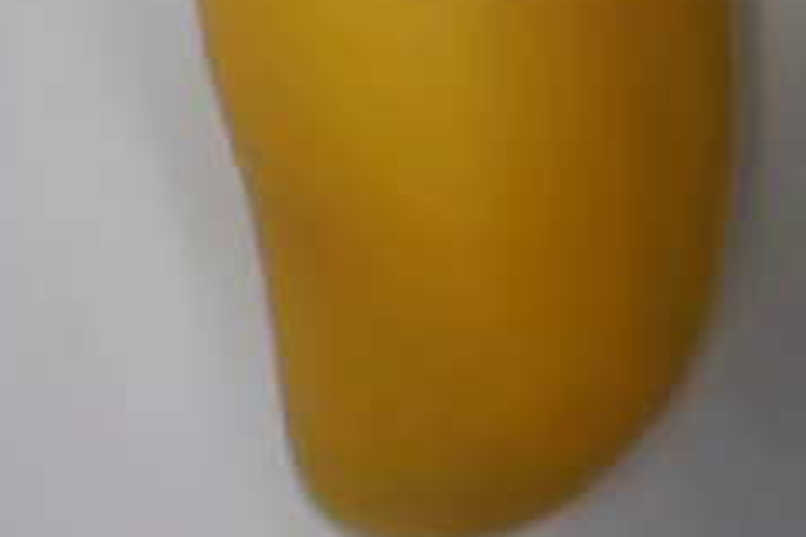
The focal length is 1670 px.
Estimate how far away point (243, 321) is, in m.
0.239
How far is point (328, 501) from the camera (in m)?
0.214
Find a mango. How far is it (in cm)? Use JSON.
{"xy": [471, 39], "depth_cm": 17.7}
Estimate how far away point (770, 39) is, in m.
0.227
